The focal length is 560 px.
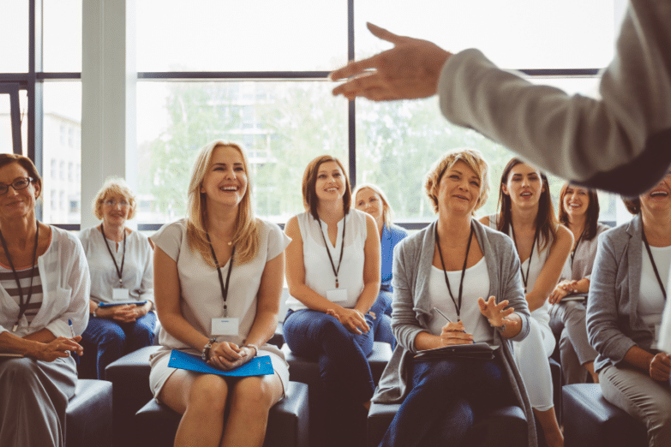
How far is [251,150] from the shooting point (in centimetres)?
580

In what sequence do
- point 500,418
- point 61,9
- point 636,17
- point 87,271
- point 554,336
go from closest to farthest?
point 636,17 → point 500,418 → point 87,271 → point 554,336 → point 61,9

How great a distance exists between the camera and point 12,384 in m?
2.27

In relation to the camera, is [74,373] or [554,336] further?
[554,336]

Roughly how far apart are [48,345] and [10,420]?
12.2 inches

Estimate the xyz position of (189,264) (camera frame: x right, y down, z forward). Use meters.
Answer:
(-0.67, 0.19, 2.62)

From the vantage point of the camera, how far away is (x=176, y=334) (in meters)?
2.52

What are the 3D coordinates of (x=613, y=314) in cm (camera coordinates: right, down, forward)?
(123, 40, 253)

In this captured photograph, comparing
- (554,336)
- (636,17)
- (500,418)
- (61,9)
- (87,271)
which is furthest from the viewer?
(61,9)

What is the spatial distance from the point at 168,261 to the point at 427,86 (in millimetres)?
2091

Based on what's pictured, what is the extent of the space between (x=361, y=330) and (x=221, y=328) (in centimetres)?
97

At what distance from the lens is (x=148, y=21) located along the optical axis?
18.5 feet

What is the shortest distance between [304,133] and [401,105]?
1.04 m

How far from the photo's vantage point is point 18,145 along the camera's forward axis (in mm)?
5674

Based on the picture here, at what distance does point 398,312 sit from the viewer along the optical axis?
265cm

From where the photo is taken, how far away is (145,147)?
5.70 meters

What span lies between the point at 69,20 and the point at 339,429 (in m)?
4.92

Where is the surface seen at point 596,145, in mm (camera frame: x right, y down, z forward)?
(255, -77, 549)

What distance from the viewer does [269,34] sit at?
564 centimetres

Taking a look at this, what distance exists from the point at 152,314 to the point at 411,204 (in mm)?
2897

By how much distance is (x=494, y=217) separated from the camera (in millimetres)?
3543

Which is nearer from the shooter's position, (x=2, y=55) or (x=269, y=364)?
(x=269, y=364)
